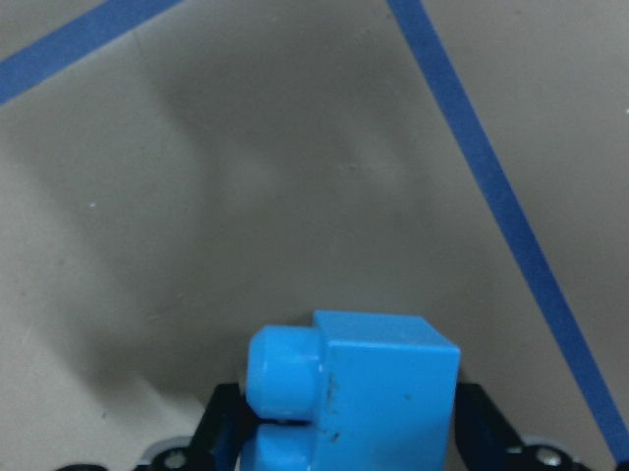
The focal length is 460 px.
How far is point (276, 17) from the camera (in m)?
0.137
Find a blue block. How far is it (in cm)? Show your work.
Pixel: (368, 380)
Opposite edges: (247, 391), (454, 391)
Apparent size = 454 − 247 = 207 px
Actual size ≈ 5.8 cm
Distance = focal length × actual size ÷ apparent size = 460 × 5.8 ÷ 207 = 12.9 cm
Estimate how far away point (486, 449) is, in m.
0.121
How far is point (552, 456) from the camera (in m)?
0.106
